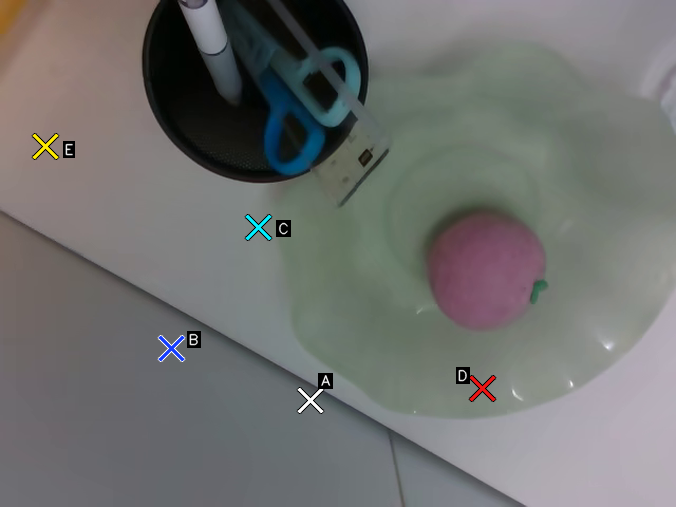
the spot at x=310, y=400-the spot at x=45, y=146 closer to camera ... spot at x=45, y=146
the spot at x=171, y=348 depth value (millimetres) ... 378
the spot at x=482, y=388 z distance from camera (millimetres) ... 388
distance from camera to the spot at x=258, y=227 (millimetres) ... 380
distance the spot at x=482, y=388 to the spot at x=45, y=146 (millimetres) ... 285
